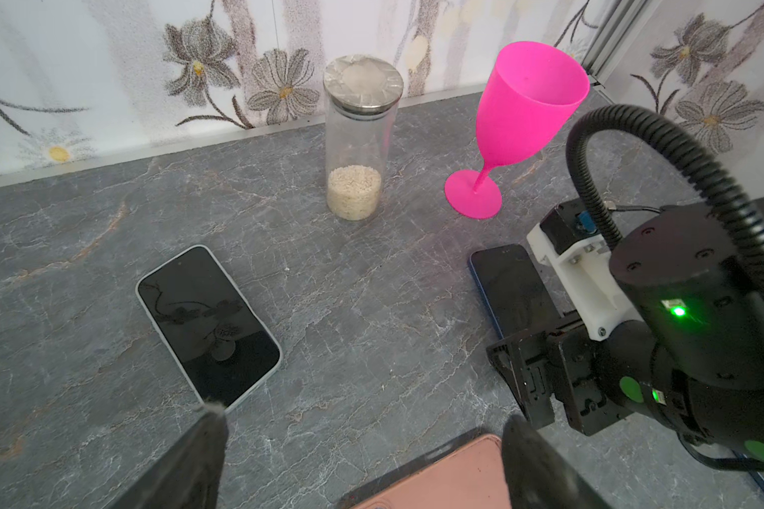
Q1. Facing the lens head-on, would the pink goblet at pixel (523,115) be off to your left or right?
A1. Left

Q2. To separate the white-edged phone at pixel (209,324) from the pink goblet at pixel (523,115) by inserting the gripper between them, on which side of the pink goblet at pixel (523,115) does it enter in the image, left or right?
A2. Left

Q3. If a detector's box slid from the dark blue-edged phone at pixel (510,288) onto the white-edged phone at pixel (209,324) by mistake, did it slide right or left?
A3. Left

